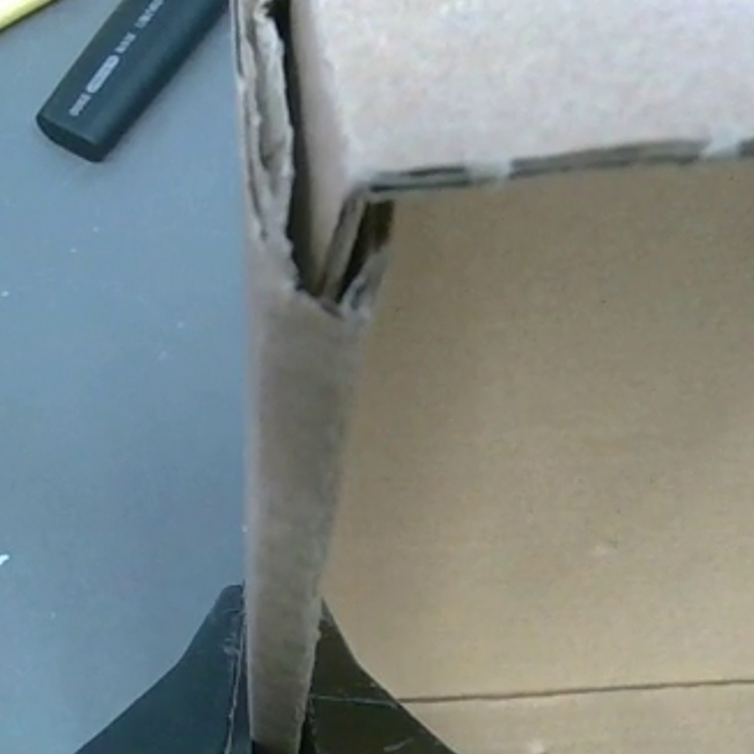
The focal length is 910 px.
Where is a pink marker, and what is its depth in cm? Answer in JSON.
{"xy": [174, 3], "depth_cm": 27.2}
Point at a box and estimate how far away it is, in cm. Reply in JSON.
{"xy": [625, 218], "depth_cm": 12.9}
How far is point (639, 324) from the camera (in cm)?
14.2
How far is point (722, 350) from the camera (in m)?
0.146
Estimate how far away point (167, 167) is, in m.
0.271
